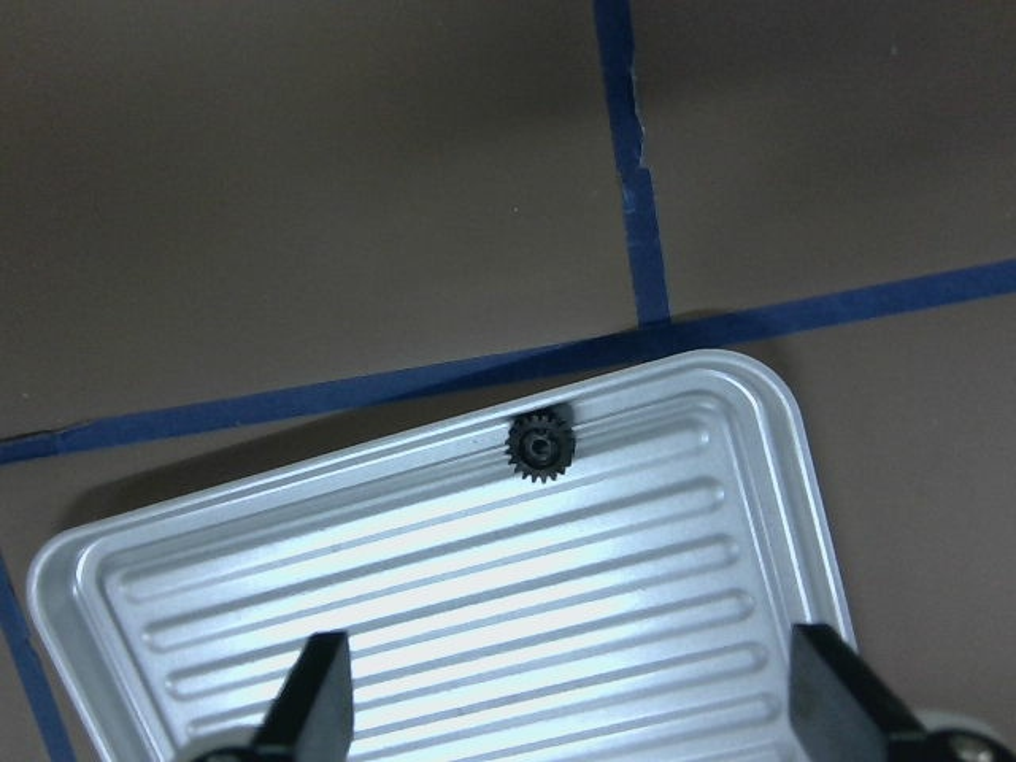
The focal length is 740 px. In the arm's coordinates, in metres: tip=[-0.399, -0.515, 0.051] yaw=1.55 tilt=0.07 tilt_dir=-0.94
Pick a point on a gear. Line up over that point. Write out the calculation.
Gear: at (542, 440)
Going straight down, the gripper lands at: (563, 536)
Gap right in the image ≈ -0.007 m
Gap up in the image ≈ 0.031 m
Image right, in the arm's axes = (cos(yaw), sin(yaw)) = (cos(1.55), sin(1.55)) = (0.021, 1.000)
Image up, in the arm's axes = (-sin(yaw), cos(yaw)) = (-1.000, 0.021)
Move = gap right · image right + gap up · image up = -0.007 · (0.021, 1.000) + 0.031 · (-1.000, 0.021) = (-0.031, -0.006) m
New position = tip + move = (-0.399, -0.515) + (-0.031, -0.006) = (-0.430, -0.521) m
Length of the move = √((-0.031)² + (-0.006)²) = 0.032 m
Already lined up (within 0.02 m)? 0.032 ≥ 0.02, so no
